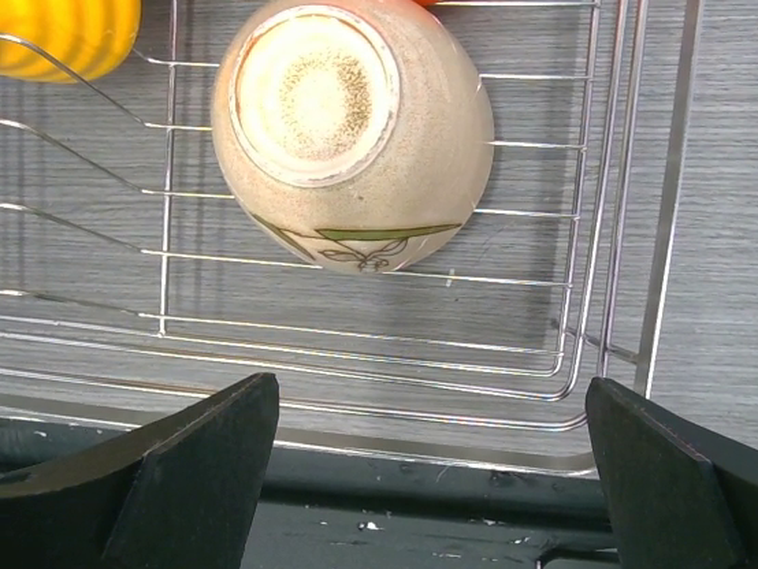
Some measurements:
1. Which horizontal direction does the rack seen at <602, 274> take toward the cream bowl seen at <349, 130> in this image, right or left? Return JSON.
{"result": "left"}
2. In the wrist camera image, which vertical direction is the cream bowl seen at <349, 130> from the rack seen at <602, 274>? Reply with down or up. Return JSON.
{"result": "up"}
